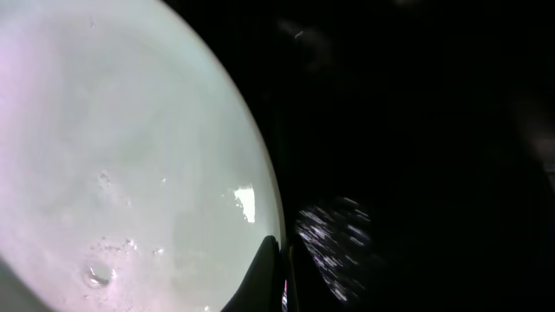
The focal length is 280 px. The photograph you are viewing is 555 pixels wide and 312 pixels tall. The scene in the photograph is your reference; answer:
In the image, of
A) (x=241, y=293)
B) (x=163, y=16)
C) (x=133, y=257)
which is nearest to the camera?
(x=241, y=293)

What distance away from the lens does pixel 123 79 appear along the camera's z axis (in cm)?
12.1

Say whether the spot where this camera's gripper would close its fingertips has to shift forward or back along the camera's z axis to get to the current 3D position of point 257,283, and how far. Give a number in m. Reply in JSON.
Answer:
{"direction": "back", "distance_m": 0.030}

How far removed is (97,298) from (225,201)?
0.313 ft

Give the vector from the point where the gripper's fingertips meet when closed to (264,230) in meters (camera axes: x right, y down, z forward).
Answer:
(-0.004, -0.003, 0.023)

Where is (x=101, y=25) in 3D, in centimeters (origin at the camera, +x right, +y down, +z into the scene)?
(-7.4, -5.5, 11.9)

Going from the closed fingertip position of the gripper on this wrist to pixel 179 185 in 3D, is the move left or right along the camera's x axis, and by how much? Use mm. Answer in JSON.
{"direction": "left", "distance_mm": 42}

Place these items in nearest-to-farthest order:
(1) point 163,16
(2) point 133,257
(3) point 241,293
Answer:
(3) point 241,293
(1) point 163,16
(2) point 133,257

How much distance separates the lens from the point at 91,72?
12.5 centimetres

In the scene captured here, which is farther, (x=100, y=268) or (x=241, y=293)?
(x=100, y=268)

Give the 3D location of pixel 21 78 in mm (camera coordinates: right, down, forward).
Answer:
(-123, -37, 135)

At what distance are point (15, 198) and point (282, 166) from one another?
0.474 feet

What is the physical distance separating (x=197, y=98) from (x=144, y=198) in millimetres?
53

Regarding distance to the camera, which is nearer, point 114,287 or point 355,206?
point 355,206

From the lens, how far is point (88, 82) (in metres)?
0.125

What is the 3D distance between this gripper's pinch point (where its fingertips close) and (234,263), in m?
0.038

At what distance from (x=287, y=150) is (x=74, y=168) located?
103 mm

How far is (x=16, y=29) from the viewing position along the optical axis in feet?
0.428

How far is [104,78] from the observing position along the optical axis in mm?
123

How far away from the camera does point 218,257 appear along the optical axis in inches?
4.97

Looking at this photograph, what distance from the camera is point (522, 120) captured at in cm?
9.7

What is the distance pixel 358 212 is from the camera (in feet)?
0.377

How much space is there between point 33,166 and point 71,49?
0.204 ft

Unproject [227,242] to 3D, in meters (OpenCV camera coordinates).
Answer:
(-0.021, 0.038, 0.124)

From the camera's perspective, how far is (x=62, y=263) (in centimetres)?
14.8

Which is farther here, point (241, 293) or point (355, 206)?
point (355, 206)

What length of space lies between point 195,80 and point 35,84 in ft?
0.276
